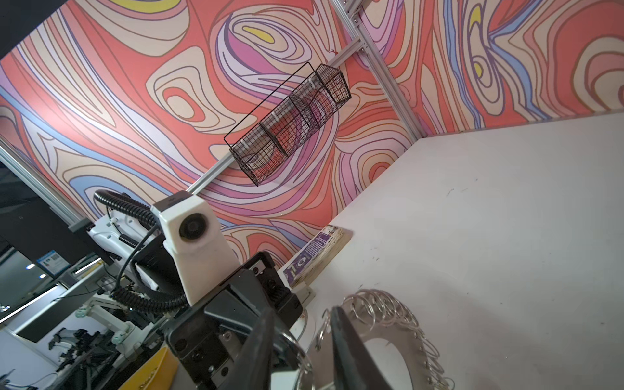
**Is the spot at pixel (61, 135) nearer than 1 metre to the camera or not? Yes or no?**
Yes.

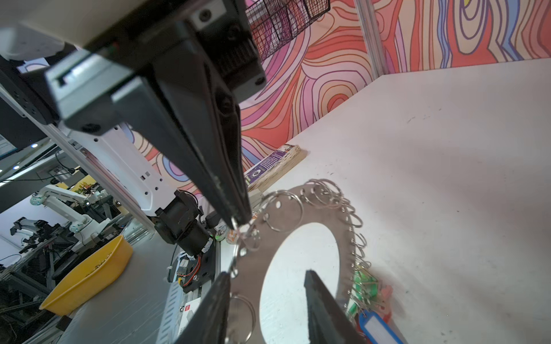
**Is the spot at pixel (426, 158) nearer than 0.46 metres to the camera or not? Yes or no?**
Yes.

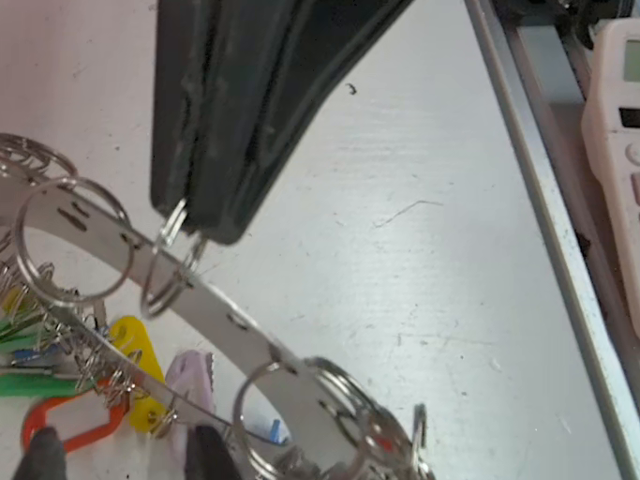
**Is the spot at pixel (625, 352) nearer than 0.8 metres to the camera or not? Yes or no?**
Yes.

